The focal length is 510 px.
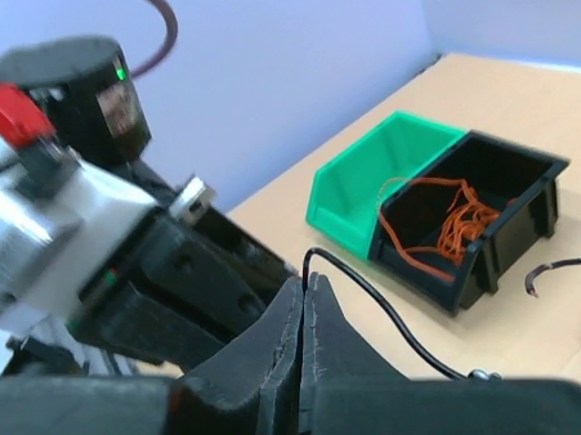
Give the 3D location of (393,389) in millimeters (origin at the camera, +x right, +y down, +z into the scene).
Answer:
(7, 11, 33)

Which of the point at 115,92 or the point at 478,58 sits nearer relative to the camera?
the point at 115,92

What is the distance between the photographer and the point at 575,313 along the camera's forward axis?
423mm

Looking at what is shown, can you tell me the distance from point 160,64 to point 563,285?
0.563 metres

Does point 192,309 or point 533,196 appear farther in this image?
point 533,196

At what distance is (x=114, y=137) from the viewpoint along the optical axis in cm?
24.1

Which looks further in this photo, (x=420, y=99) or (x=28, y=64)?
(x=420, y=99)

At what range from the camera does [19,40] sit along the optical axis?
613 millimetres

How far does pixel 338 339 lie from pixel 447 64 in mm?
855

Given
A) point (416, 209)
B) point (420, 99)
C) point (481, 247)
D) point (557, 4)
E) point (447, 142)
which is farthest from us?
point (420, 99)

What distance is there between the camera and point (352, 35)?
2.742 feet

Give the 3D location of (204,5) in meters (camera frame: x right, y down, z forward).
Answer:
(-0.117, -0.289, 0.704)

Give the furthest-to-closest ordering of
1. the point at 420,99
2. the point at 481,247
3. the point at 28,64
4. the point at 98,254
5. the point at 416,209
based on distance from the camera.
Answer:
the point at 420,99, the point at 416,209, the point at 481,247, the point at 28,64, the point at 98,254

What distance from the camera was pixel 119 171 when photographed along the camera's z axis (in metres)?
0.249

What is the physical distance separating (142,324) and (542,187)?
15.12 inches

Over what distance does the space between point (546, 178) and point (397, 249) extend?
6.13 inches

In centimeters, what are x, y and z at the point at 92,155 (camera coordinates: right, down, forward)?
(-9.1, -2.9, 24.0)

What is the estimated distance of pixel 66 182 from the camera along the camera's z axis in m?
0.179

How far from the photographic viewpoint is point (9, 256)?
160 millimetres

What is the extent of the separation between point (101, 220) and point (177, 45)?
22.60 inches

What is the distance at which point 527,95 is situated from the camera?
69.4 centimetres

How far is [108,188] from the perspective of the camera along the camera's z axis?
18.9cm

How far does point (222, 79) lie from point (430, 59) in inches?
16.58
